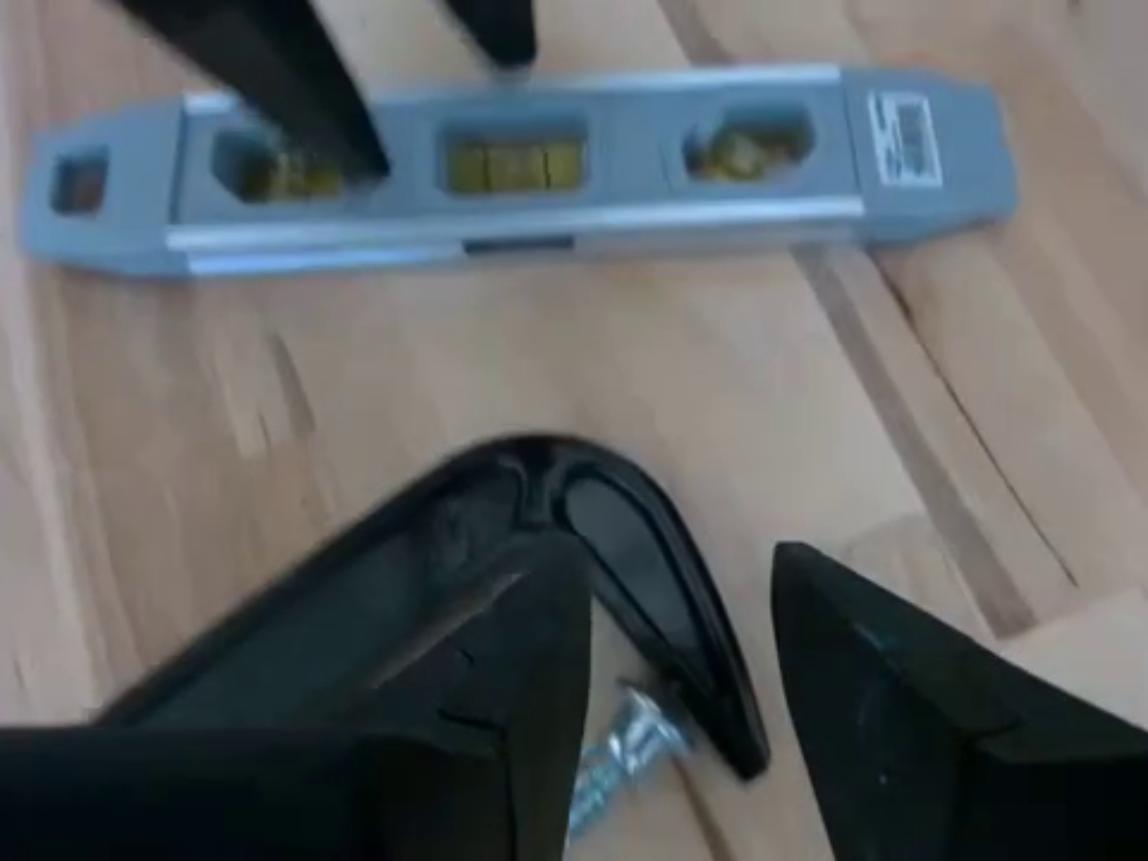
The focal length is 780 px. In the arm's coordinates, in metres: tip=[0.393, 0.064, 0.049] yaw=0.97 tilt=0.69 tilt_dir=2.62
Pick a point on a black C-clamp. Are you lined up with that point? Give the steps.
Black C-clamp: pixel (608, 539)
Going straight down, the gripper lands at: (680, 596)
Gap right in the picture ≈ -0.013 m
Gap up in the picture ≈ 0.010 m
Picture right, in the arm's axes = (cos(yaw), sin(yaw)) = (cos(0.97), sin(0.97)) = (0.565, 0.825)
Picture up, in the arm's axes = (-sin(yaw), cos(yaw)) = (-0.825, 0.565)
Move = gap right * picture right + gap up * picture up = -0.013 * (0.565, 0.825) + 0.010 * (-0.825, 0.565) = (-0.016, -0.005) m
Goal = tip + move = (0.393, 0.064) + (-0.016, -0.005) = (0.377, 0.059) m
Distance to move = sqrt((-0.016)^2 + (-0.005)^2) = 0.017 m
Lined up (within 0.02 m)? 0.017 < 0.02, so yes
